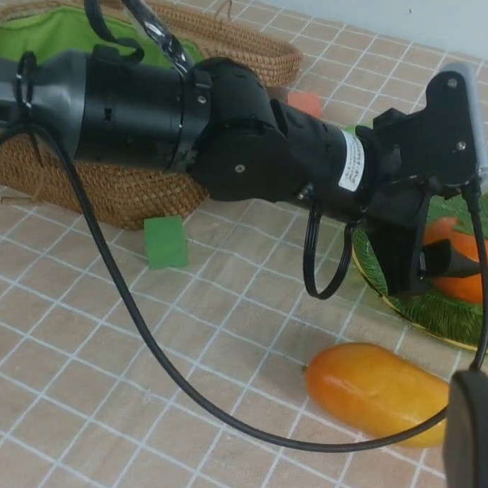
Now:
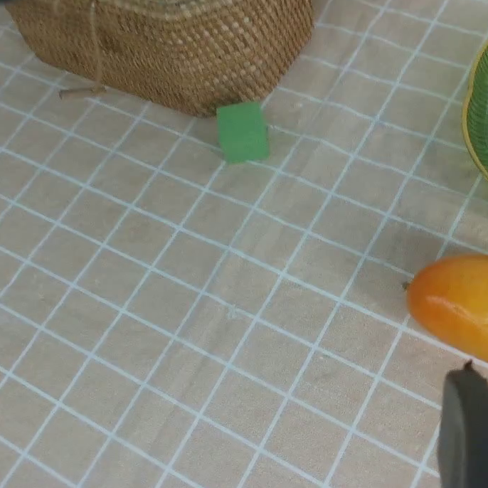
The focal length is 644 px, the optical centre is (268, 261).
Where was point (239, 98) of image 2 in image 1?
[163, 214]
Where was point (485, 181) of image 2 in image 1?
[369, 291]
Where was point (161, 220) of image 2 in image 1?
[85, 314]
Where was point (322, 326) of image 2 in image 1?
[230, 409]
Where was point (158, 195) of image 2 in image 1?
[84, 293]
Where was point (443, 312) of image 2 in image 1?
[335, 390]
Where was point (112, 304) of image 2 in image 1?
[31, 388]
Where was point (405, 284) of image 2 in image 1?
[304, 368]
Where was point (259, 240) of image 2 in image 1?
[175, 334]
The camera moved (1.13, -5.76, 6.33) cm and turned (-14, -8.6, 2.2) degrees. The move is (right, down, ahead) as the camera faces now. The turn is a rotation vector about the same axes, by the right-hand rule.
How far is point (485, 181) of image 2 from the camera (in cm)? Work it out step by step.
Match in image 1: (369, 291)
Lens distortion: small
With the camera's turn undone = (369, 291) rotated by (14, 8.6, -2.2) degrees = (473, 124)
Parallax in y = 124 - 181 = -57 px
Pixels from centre = 124 - 261 = -137 px
Depth = (focal length · move down - pixels from centre · move ahead) / parallax = (644 · (-5.76) - (-137) · 6.33) / (-57) = (-3709.44 - (-867.21)) / (-57) = -2842.23 / (-57) = 49.9 cm
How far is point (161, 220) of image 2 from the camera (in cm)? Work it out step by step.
Match in image 1: (85, 314)
Lens distortion: small
With the camera's turn undone = (85, 314) rotated by (14, 8.6, -2.2) degrees = (184, 161)
Parallax in y = 161 - 220 = -59 px
Pixels from centre = 161 - 261 = -100 px
Depth = (focal length · move down - pixels from centre · move ahead) / parallax = (644 · (-5.76) - (-100) · 6.33) / (-59) = (-3709.44 - (-633)) / (-59) = -3076.44 / (-59) = 52.1 cm
